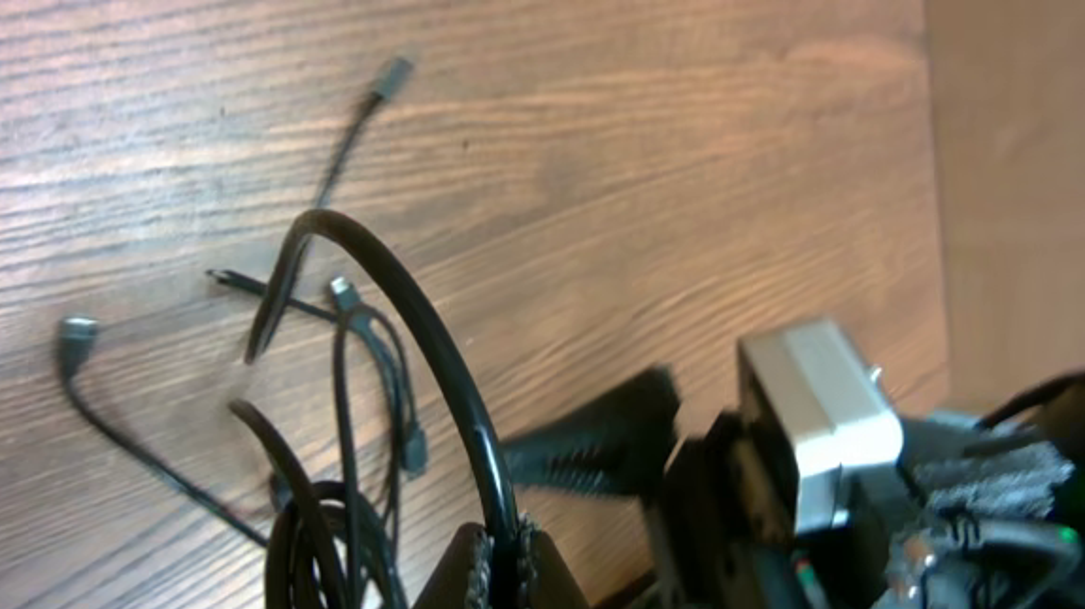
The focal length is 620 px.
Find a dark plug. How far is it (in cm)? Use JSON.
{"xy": [78, 327], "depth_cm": 27.3}
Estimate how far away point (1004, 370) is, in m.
0.71
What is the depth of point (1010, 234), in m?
0.66
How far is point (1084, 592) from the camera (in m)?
0.17
